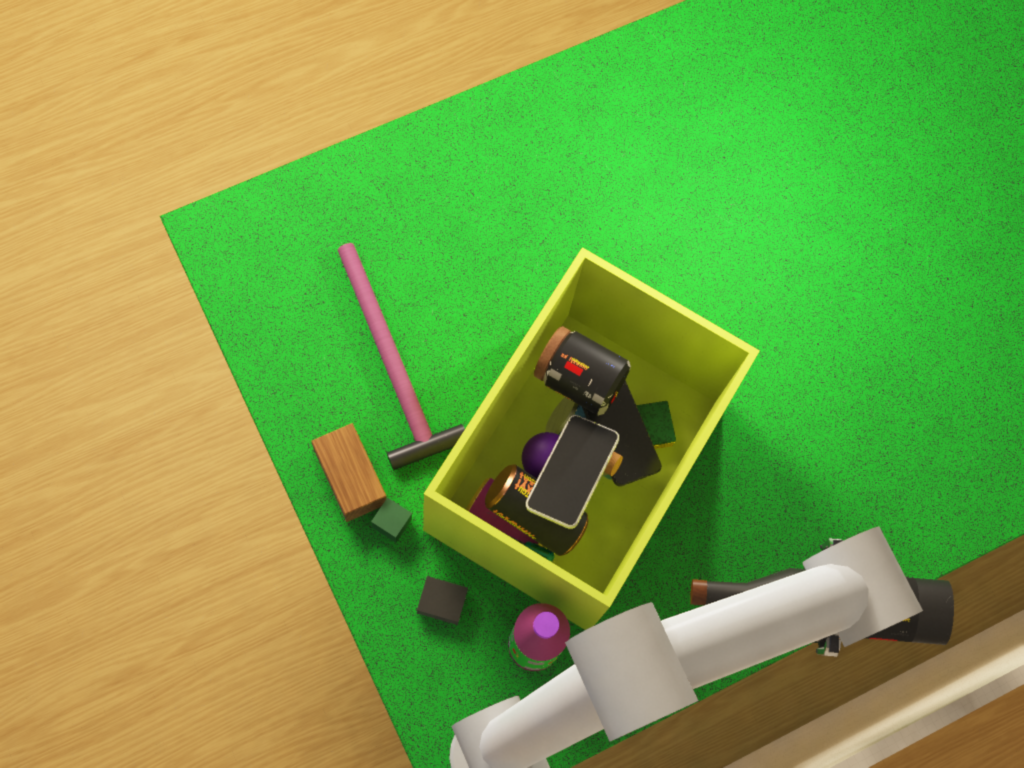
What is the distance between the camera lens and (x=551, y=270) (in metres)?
2.081

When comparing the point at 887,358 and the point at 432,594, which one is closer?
the point at 432,594

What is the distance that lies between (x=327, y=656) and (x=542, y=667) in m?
1.016

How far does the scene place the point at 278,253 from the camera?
206.3 cm

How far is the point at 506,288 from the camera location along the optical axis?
81.44 inches

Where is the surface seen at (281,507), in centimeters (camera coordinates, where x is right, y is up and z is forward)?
(-45.8, -24.5, 287.9)

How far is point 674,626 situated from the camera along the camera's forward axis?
1.297 meters

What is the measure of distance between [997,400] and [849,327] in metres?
0.232

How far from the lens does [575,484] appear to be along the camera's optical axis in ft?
5.945

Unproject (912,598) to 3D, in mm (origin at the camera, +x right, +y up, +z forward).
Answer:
(398, -213, 1442)

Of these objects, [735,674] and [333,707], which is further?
[333,707]

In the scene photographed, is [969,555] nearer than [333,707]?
Yes

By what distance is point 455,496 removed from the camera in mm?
1970

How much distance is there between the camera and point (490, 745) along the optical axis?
1.623 metres

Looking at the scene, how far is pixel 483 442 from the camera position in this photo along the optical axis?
1.953 m

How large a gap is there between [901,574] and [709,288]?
72.4cm

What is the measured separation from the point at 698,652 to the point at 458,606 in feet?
2.166

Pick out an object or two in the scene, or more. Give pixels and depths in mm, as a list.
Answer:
- can (515, 511): 1812 mm
- jar (582, 370): 1810 mm
